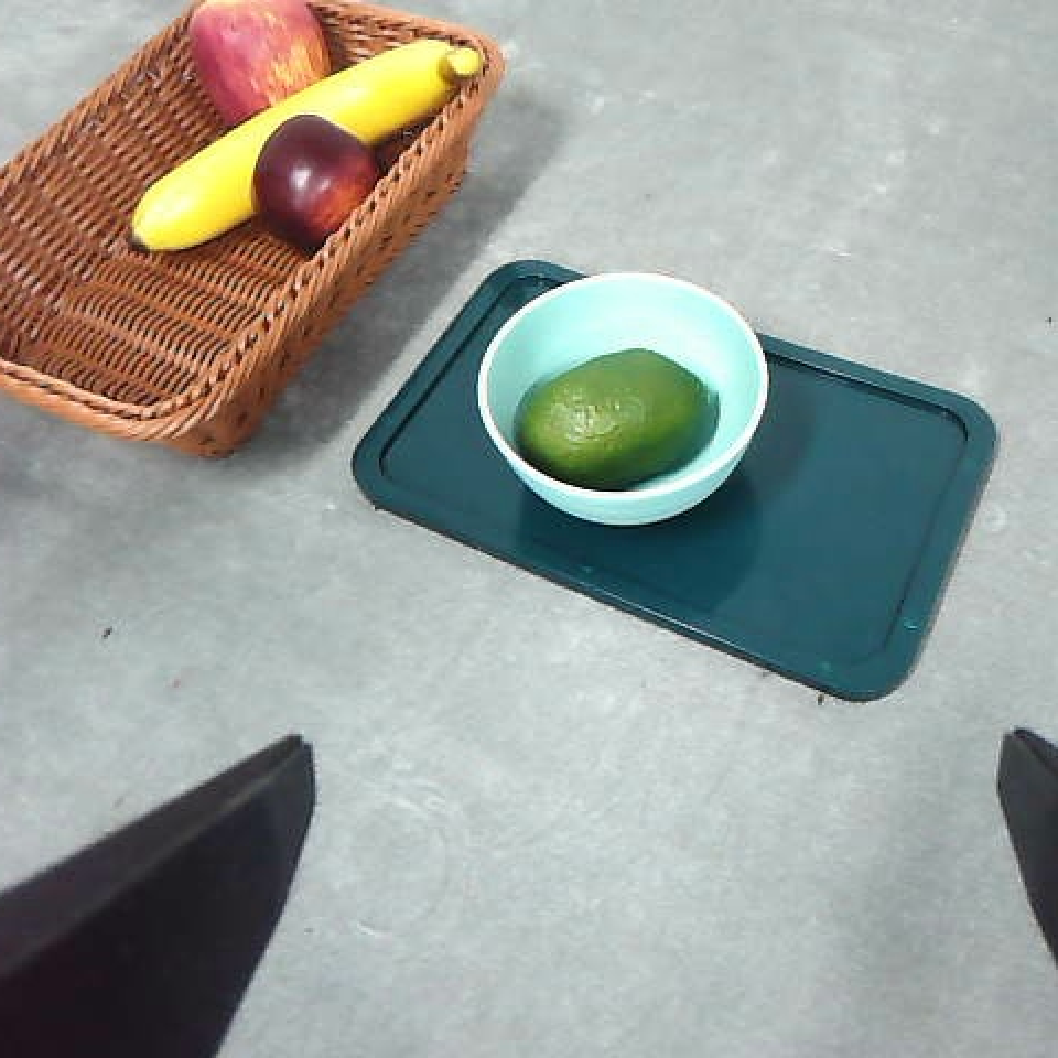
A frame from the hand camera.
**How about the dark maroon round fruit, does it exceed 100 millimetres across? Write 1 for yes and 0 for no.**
0

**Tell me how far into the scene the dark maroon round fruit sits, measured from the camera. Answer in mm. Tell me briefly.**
Estimated at 482 millimetres.

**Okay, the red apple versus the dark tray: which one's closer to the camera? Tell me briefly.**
The dark tray, it seems.

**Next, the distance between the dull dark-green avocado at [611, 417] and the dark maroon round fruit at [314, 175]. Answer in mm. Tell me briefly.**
That's roughly 204 millimetres.

